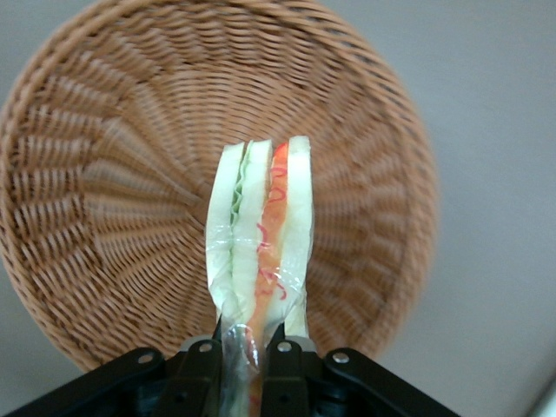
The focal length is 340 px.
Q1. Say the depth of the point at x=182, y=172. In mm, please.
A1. 264 mm

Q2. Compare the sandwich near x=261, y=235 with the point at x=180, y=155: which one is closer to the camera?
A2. the sandwich near x=261, y=235

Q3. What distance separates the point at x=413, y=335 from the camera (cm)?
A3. 28.8 cm

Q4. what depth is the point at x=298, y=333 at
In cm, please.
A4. 13.9 cm

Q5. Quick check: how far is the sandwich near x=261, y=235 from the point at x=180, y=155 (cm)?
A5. 14.9 cm

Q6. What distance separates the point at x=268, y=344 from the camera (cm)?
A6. 12.3 cm

